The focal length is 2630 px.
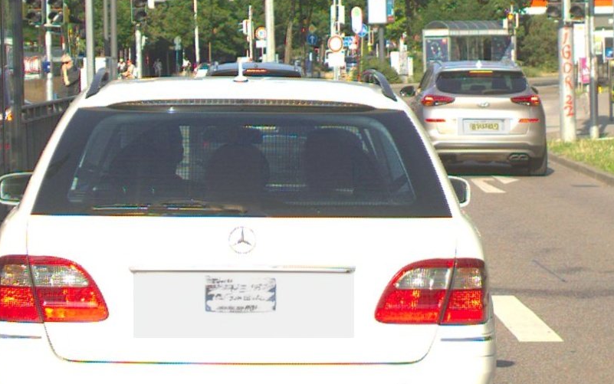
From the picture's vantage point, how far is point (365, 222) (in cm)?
823

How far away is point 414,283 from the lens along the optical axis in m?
8.27

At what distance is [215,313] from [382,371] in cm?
58

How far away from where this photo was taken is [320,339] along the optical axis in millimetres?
8358

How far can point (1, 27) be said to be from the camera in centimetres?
1996

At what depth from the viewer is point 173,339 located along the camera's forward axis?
26.9 ft

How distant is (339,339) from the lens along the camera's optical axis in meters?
8.37

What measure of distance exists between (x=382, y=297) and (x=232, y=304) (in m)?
0.51

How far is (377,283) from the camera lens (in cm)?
827

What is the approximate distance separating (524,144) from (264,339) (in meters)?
28.2

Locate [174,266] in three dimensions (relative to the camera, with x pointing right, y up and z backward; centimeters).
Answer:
(-41, -23, -819)

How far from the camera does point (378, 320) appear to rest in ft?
27.1

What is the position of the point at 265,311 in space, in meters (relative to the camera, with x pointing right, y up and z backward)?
(-0.13, -0.38, -8.33)

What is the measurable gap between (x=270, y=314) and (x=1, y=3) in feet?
39.5

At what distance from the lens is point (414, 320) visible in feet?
27.3

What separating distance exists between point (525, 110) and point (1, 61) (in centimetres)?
1718

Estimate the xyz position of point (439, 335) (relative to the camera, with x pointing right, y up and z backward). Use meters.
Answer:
(0.42, -0.45, -8.29)
